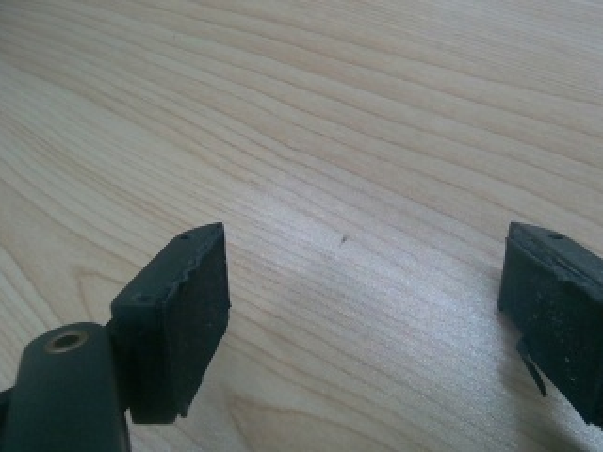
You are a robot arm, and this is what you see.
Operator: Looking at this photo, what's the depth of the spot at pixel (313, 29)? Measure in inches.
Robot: 7.0 in or so.
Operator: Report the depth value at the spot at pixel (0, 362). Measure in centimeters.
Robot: The depth is 13.0 cm.
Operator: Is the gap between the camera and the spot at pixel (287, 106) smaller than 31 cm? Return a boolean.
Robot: true
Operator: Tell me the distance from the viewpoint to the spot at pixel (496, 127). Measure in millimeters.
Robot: Around 130 mm.
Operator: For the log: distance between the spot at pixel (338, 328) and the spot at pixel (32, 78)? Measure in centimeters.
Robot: 20.1 cm
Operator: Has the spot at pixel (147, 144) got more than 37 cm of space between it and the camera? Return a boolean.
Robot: false
